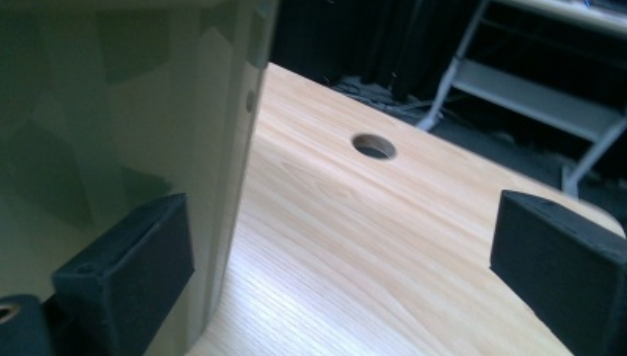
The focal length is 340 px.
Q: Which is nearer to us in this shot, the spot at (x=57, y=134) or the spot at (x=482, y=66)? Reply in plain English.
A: It looks like the spot at (x=57, y=134) is nearer.
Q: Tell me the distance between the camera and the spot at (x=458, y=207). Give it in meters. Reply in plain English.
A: Estimated at 0.31 meters.
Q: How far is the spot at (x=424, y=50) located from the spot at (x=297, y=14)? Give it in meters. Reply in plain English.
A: Estimated: 0.82 meters.
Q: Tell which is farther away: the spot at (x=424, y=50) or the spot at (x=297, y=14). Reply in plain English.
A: The spot at (x=424, y=50), it's more distant.
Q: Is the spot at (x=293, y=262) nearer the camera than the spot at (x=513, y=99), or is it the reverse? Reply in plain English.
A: The nearer one is the spot at (x=293, y=262).
